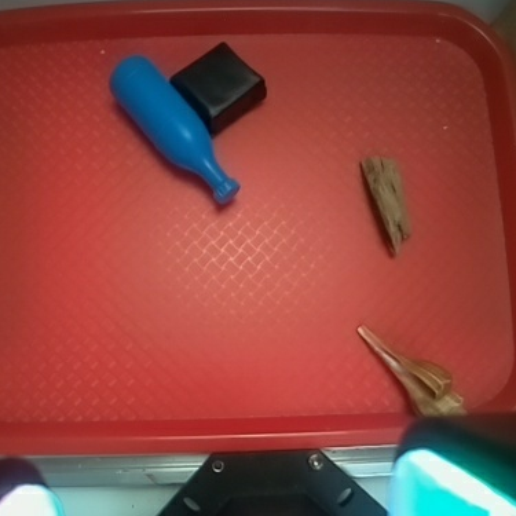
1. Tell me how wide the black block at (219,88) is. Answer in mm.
About 47 mm
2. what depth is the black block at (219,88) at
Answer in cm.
About 29.2 cm
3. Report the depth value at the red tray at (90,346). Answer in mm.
About 297 mm
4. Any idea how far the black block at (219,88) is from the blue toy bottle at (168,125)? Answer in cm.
About 4.4 cm
